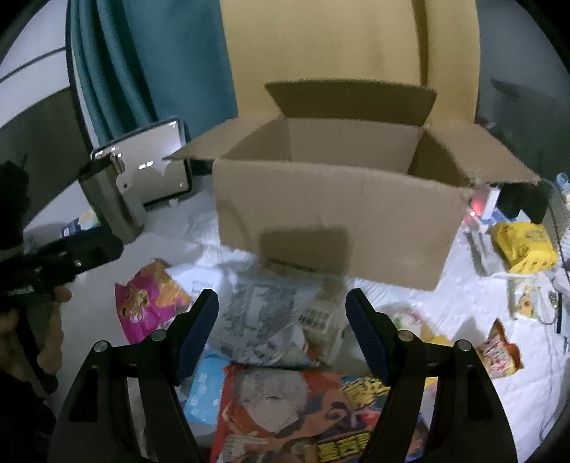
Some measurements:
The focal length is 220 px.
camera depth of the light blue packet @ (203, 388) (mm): 135
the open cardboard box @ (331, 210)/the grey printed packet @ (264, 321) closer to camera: grey printed packet
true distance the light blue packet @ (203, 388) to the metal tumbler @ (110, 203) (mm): 315
